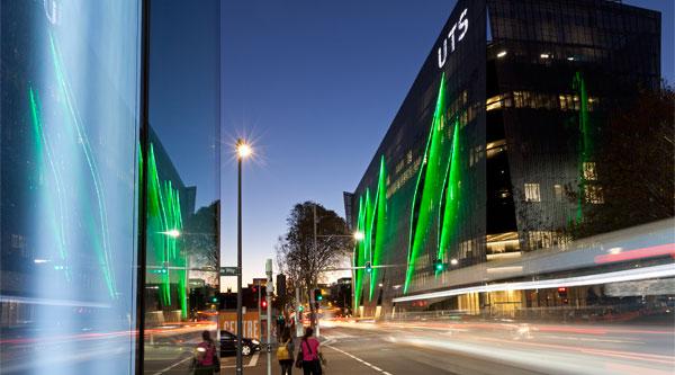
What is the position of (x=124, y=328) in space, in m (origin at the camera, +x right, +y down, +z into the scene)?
(-0.75, 0.50, 2.12)

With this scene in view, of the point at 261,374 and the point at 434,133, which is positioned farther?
the point at 434,133

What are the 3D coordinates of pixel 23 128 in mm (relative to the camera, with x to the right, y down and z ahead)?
(-816, -152, 1558)

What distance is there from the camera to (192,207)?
10.4 feet

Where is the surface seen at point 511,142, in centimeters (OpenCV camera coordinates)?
(1522, -394, 5253)

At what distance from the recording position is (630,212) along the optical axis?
3128 centimetres

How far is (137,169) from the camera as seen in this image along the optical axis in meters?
2.25

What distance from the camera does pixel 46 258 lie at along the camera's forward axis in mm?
1645

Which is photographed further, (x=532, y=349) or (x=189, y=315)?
(x=532, y=349)

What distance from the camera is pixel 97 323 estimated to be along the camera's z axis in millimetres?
1948

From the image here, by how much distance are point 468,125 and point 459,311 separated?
111 feet

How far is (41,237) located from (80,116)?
0.43m

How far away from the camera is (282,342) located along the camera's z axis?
54.3ft

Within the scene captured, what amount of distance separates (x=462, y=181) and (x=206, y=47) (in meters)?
56.2

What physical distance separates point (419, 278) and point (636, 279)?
6005cm

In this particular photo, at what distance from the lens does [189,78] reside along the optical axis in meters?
3.07

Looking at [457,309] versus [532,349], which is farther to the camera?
[457,309]

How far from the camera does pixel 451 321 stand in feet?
87.6

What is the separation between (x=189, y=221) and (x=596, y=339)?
34.0 ft

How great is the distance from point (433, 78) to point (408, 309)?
96.8 ft

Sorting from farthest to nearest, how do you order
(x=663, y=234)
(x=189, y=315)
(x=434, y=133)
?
(x=434, y=133) → (x=663, y=234) → (x=189, y=315)

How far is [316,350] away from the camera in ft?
47.6

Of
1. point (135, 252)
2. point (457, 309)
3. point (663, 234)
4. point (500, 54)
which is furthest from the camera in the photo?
point (500, 54)
